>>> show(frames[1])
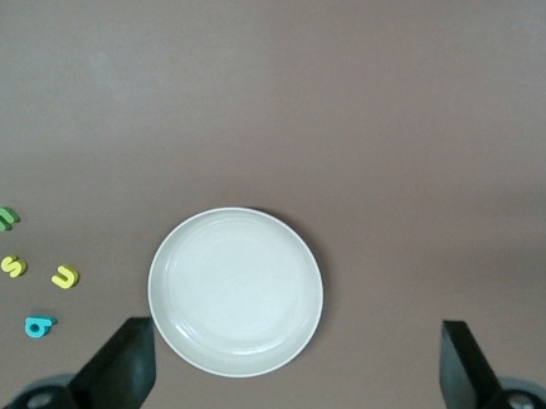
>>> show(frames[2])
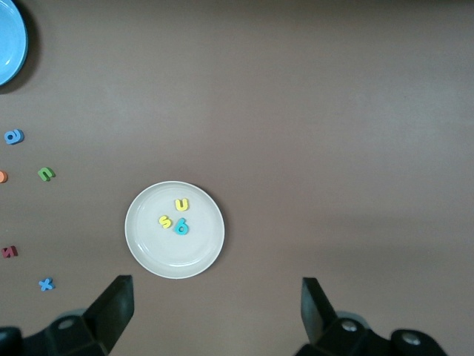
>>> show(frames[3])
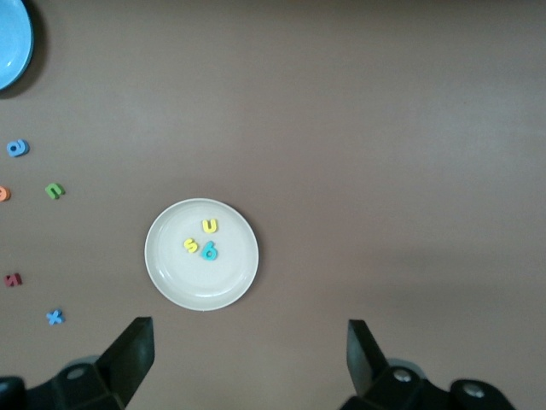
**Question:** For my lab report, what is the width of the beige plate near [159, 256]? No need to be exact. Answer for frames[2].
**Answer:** 20cm

